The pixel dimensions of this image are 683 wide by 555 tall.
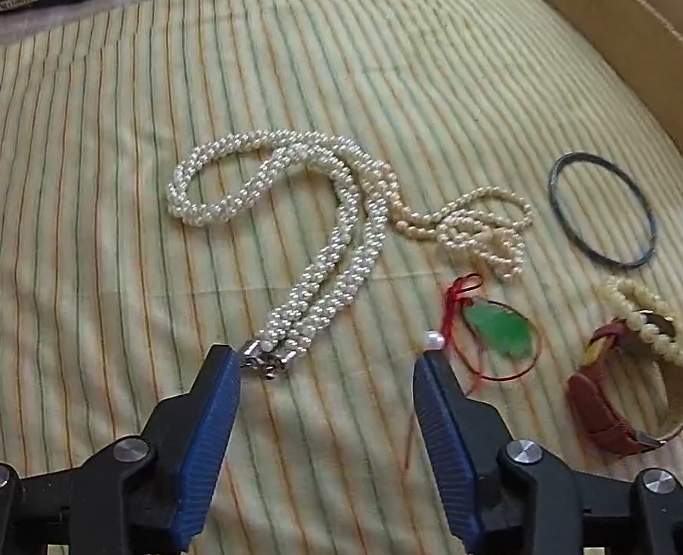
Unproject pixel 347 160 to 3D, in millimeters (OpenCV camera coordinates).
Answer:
(3, -51, 204)

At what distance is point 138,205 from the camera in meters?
0.179

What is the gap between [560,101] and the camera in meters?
0.250

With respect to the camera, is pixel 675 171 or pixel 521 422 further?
pixel 675 171

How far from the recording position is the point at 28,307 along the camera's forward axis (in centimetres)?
15.2

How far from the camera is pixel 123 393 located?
147 mm

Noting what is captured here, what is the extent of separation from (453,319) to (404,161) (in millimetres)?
76

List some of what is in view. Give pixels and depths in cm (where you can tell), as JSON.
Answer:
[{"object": "dark bangle", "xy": [602, 208]}, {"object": "thinner cream bead strand", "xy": [482, 231]}, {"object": "green pendant", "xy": [497, 331], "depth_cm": 17.7}, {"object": "pearl necklace", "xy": [346, 234]}]

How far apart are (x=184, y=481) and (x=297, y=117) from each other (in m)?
0.181

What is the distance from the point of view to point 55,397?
141 mm

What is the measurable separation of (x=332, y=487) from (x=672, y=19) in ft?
1.613

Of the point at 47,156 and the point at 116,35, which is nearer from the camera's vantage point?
the point at 47,156

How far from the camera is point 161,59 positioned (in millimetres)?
220

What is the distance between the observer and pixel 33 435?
0.439 ft

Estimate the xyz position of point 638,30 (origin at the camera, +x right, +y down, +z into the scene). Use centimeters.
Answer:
(20.1, -15.8, 23.9)

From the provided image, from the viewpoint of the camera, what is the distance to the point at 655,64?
24.0 cm

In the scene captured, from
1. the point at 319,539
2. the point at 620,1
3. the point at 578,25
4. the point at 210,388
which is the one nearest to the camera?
the point at 210,388

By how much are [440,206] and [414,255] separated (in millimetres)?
28
